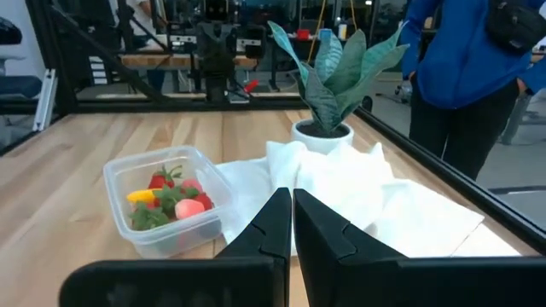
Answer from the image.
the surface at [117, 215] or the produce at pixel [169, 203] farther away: the produce at pixel [169, 203]
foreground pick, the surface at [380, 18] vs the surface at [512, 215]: the surface at [512, 215]
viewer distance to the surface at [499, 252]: 302mm
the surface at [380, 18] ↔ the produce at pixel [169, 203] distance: 4526mm
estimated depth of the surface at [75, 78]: 665mm
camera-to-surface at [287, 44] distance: 398mm
